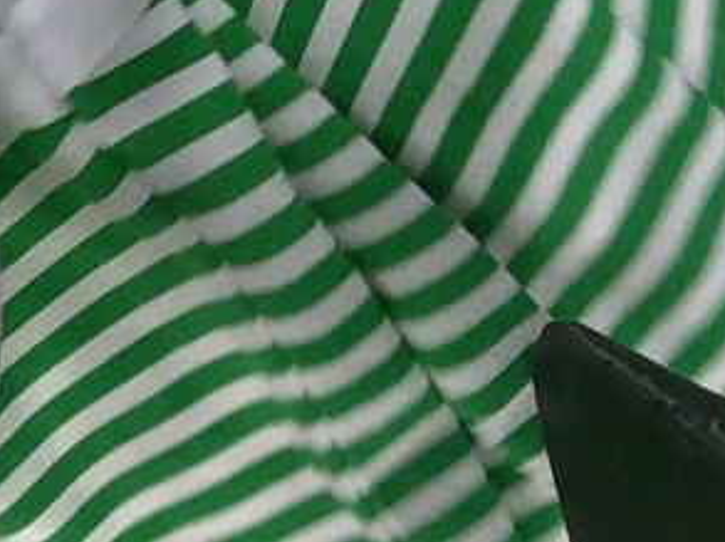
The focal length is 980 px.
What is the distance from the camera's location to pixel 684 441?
0.346ft

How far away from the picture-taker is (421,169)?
170mm

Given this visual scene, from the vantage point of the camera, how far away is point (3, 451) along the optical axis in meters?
0.172

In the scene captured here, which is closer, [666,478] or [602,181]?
[666,478]

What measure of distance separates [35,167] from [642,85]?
4.01 inches

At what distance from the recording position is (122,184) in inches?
6.32

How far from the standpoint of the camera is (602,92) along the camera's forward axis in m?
0.164

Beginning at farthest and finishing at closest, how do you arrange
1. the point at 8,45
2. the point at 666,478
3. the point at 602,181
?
the point at 602,181 → the point at 8,45 → the point at 666,478

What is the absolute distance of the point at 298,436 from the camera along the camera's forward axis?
17.4 cm

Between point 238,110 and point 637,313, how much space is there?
0.251 ft

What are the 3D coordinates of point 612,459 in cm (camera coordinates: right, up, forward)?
(3.1, -2.3, 12.5)

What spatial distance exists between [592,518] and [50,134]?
101mm

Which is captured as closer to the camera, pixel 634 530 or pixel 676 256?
pixel 634 530

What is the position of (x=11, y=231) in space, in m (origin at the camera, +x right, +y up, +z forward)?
(-0.060, 0.007, 0.162)

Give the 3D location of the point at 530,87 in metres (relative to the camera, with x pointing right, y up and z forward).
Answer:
(0.028, 0.031, 0.164)

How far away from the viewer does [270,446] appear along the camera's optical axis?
6.88 inches

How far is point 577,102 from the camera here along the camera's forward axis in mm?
164

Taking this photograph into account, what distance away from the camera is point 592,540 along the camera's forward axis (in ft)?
0.436

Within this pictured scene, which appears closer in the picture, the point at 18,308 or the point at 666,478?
the point at 666,478

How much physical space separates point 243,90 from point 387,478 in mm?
73

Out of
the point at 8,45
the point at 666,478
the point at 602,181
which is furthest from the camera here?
the point at 602,181

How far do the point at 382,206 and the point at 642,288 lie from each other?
0.047m

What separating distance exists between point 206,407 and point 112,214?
38mm
